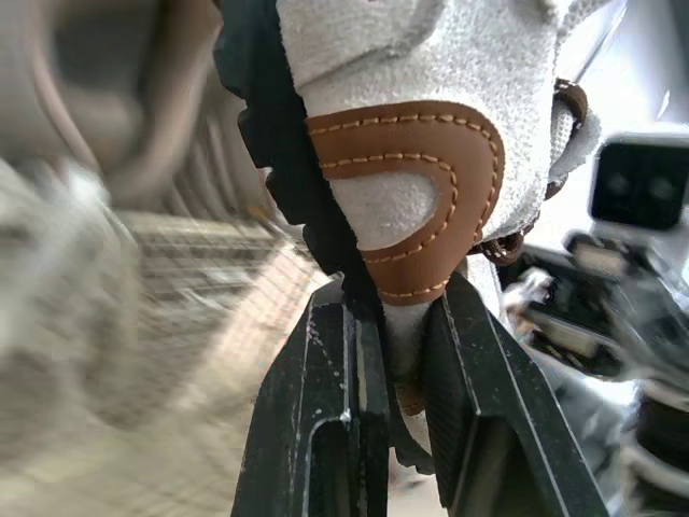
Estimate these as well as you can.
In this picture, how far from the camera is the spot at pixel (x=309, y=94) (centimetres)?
6.2 centimetres from the camera.
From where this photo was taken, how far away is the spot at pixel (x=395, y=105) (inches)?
Depth: 2.3 inches.
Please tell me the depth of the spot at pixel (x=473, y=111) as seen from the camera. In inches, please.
That's 2.4 inches.
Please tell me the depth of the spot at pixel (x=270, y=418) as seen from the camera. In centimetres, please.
6.0 centimetres from the camera.
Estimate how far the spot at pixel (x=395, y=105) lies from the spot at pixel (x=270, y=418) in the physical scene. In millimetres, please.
They're about 47 millimetres apart.
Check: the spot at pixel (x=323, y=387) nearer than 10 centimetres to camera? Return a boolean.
true
